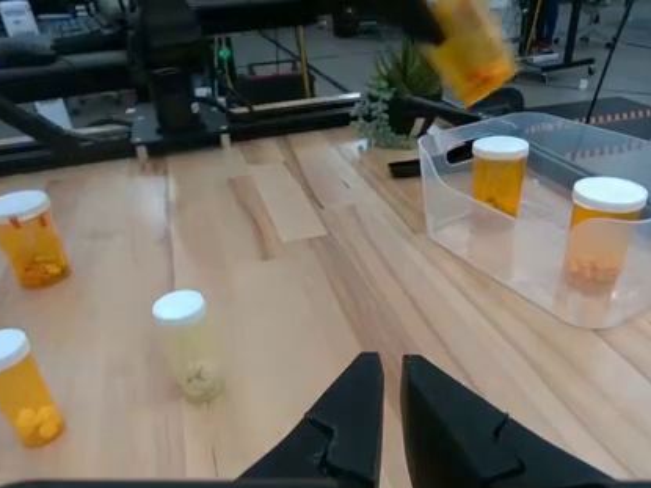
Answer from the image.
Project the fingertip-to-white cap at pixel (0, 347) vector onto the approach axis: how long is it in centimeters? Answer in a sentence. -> I'd say 12.5 cm.
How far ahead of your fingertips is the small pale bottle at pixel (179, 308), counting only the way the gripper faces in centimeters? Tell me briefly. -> Roughly 15.3 cm.
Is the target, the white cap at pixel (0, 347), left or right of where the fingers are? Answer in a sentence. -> That's left.
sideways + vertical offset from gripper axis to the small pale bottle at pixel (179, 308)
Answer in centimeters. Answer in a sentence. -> It's 10.1 cm to the left and 5.1 cm down.
